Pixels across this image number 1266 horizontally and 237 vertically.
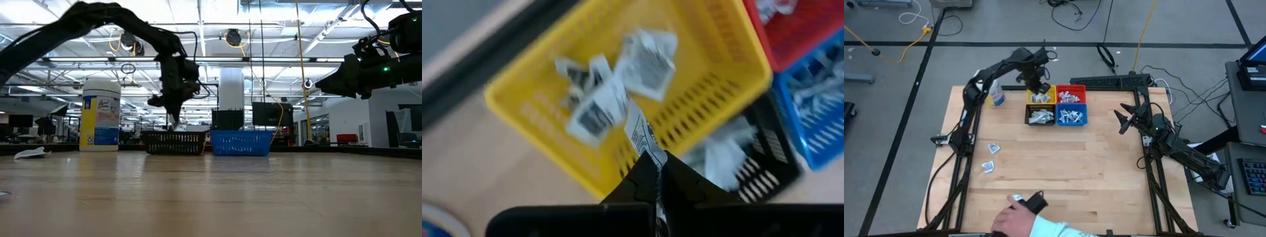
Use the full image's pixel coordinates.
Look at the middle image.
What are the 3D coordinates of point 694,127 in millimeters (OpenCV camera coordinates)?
(45, 5, 159)

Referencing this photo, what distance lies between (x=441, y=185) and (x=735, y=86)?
25.5 centimetres

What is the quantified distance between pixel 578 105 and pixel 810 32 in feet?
0.602

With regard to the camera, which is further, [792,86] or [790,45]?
[792,86]

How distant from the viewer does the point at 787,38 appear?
164mm

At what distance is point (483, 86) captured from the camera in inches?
5.91

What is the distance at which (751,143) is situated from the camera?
221mm

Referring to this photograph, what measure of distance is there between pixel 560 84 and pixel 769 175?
0.215m

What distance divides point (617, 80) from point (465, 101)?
117mm

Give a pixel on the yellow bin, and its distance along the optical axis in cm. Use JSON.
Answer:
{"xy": [619, 86], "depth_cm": 16.3}

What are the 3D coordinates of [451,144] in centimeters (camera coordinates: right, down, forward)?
(-14.7, 1.9, 17.0)

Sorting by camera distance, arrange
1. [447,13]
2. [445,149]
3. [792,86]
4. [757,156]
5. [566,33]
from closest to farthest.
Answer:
[566,33] → [447,13] → [445,149] → [792,86] → [757,156]

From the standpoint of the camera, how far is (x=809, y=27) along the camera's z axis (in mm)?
161

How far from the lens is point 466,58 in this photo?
0.462ft

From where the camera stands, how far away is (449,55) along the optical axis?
14.6 centimetres

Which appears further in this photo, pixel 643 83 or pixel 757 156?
pixel 757 156

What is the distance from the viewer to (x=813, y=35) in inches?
6.01

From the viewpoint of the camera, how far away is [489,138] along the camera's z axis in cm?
17.4
